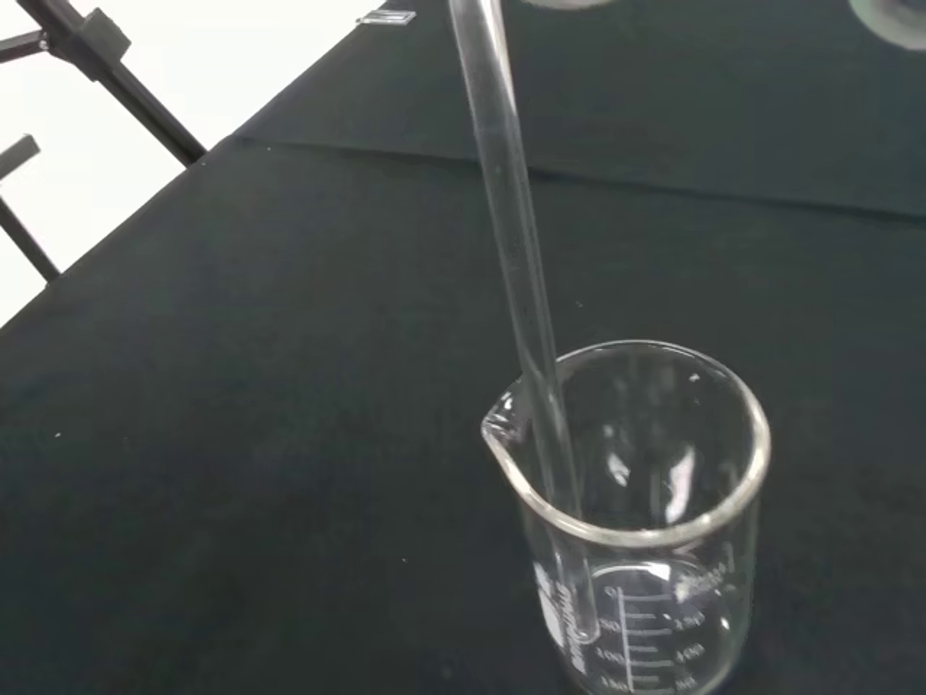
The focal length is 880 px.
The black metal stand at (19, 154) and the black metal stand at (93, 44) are 57.4 inches apart.
